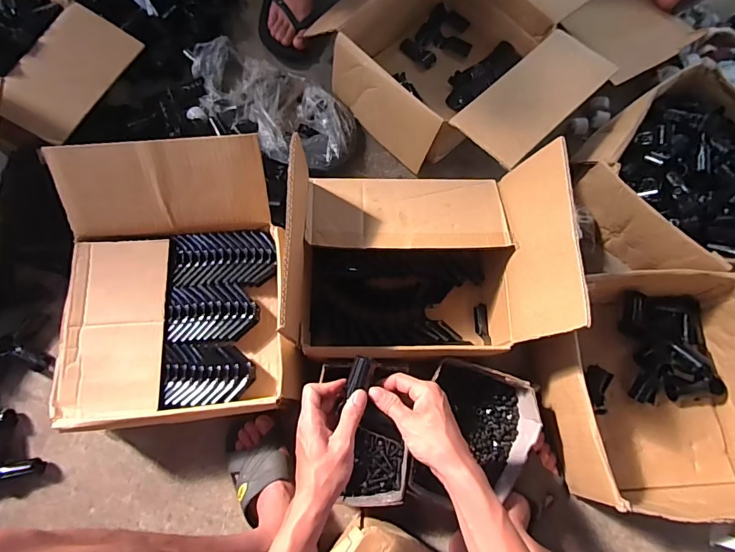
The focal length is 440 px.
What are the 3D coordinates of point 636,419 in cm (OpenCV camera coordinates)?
(44.4, 23.8, 72.2)

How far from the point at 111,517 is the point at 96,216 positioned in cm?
46.5

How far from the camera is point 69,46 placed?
79.9 cm

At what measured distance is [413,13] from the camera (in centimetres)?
92.0

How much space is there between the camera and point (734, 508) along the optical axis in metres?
0.61

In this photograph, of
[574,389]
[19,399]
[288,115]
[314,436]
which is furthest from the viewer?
[288,115]

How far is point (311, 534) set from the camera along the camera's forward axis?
16.96 inches

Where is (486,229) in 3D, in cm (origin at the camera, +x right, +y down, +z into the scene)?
(17.9, -6.9, 65.5)

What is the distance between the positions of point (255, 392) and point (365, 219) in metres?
0.31

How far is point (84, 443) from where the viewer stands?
27.82 inches

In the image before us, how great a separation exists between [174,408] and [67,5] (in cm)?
77.8

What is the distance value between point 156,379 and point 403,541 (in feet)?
1.34

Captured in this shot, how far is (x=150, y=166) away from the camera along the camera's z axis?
0.64 m

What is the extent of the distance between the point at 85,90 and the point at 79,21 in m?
0.13

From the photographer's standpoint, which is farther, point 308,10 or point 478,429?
point 308,10

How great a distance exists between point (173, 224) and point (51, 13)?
0.51m

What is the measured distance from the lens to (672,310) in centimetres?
75.7

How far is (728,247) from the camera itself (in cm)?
72.6

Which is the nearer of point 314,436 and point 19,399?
point 314,436

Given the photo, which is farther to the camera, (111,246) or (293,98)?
(293,98)

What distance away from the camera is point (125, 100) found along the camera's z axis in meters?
0.90

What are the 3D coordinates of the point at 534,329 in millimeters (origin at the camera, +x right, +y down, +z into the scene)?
(229, 74, 599)

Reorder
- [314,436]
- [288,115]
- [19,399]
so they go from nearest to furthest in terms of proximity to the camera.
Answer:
[314,436] → [19,399] → [288,115]
